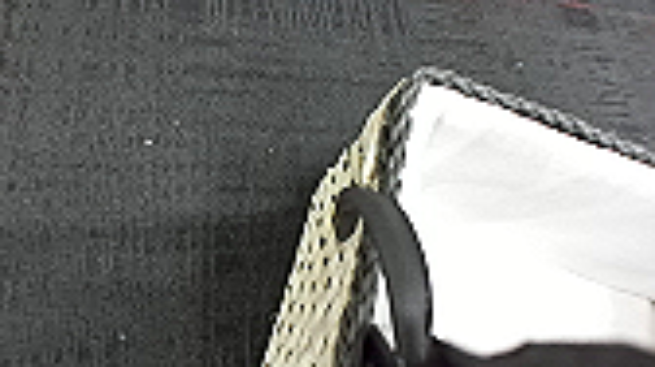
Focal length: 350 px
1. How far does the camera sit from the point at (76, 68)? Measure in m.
Approximately 0.305 m
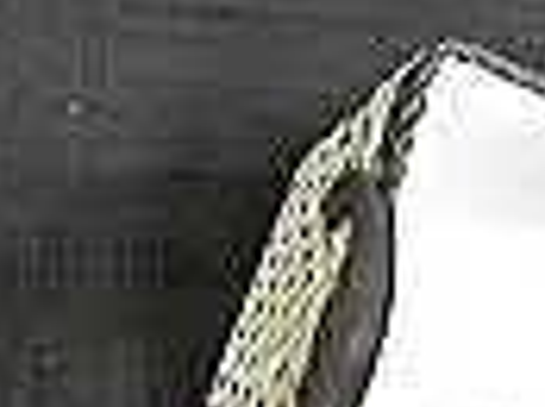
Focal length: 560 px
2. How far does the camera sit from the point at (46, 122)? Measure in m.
Approximately 0.359 m
